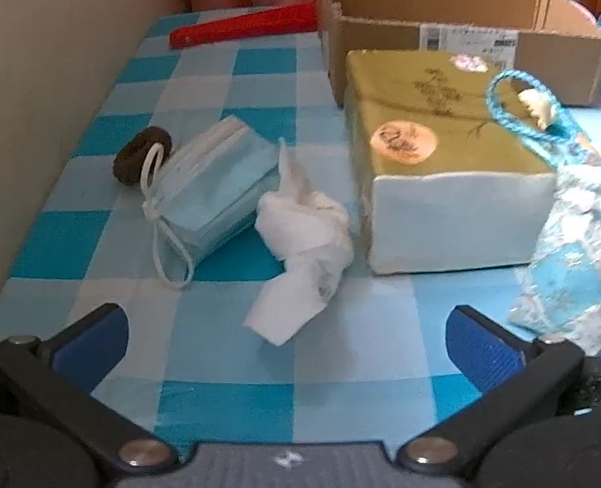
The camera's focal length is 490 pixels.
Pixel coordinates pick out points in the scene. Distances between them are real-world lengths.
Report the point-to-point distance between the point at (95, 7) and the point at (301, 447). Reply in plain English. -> Somewhere around 16.0 inches.
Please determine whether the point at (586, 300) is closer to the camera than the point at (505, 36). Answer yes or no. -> yes
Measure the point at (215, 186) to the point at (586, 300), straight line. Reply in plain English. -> roughly 7.2 inches
